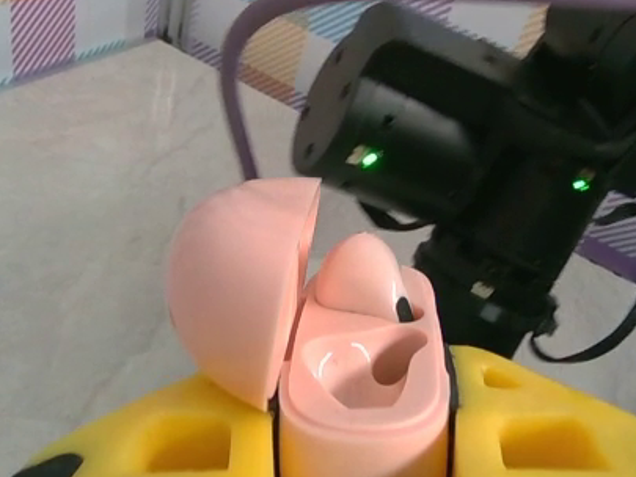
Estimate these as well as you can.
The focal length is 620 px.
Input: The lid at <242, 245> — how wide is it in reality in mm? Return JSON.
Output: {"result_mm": 16}
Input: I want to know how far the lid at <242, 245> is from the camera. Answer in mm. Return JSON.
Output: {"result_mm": 70}
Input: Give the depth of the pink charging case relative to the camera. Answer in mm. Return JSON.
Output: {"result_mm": 76}
